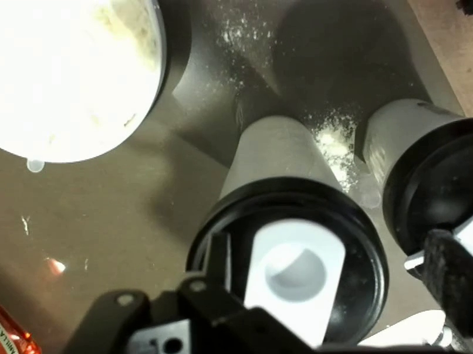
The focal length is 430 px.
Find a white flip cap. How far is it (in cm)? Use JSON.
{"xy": [297, 248], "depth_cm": 16.5}
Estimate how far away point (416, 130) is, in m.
0.26
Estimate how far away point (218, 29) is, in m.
0.34
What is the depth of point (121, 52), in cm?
28.2
